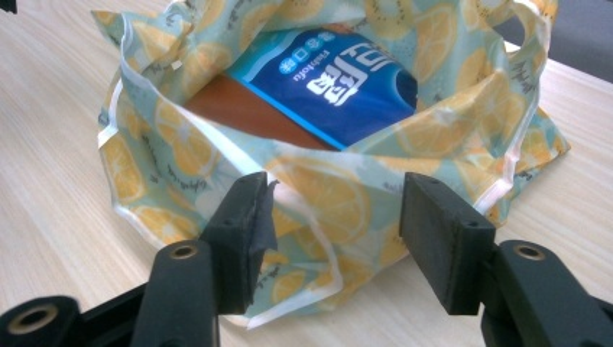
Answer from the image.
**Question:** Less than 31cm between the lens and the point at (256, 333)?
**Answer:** Yes.

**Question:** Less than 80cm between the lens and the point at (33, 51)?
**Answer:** Yes.

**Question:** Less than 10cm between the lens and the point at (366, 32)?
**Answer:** No.

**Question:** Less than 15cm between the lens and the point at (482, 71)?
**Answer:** No.

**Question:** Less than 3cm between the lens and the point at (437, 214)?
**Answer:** No.

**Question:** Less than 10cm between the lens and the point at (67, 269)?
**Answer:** No.

